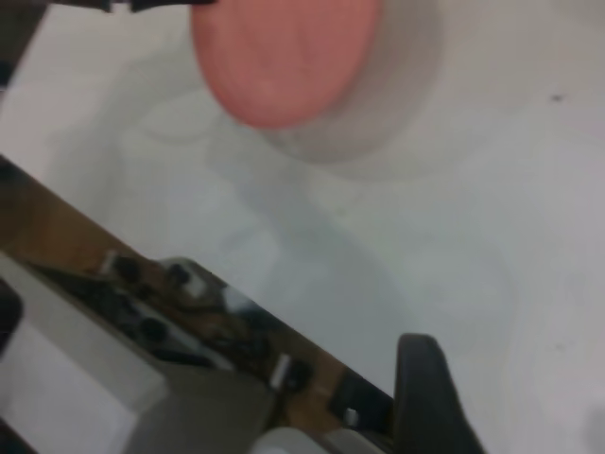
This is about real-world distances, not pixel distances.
How far is the point at (492,116) to the point at (443,92)? Tell me briefly. The distance is about 4.6 centimetres.
Is the point at (443,92) in front of the point at (512,265), as seen from the camera? Yes or no? no
Depth ordering question: the point at (304,230) in front of the point at (519,103) relative to the camera? Yes or no? no
Could you work out the distance between the point at (519,103) and the point at (512,265)? Tell me briefly. Best guess: 11.9 centimetres.
Checking: how far is the point at (522,62) from my camera right now? Tell me briefly. Somewhere near 42.3 centimetres.
What's the spatial distance between the point at (522,62) and the point at (400,330)? Tell me briefly. ~21.4 centimetres
Does the point at (492,116) lie beyond 23 centimetres of the camera? Yes or no? yes
